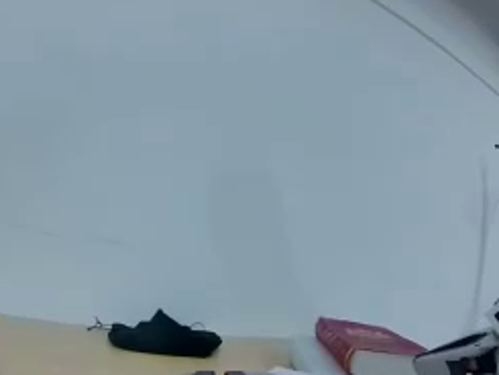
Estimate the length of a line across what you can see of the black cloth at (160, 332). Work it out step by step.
Actual span ≈ 25.2 cm
Opposite edges: (111, 328), (218, 337)
Span in pixels = sqrt((218 - 111)^2 + (337 - 328)^2) = 107 px
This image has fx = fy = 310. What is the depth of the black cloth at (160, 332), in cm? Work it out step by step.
Distance from the camera = focal length * actual span / span in pixels = 310 * 25.2 / 107 = 73.0 cm
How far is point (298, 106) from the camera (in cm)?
91.5
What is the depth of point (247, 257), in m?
0.852
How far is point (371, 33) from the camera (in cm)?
103.9
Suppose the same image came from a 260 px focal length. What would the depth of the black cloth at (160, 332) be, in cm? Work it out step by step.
Distance from the camera = focal length * actual span / span in pixels = 260 * 25.2 / 107 = 61.2 cm
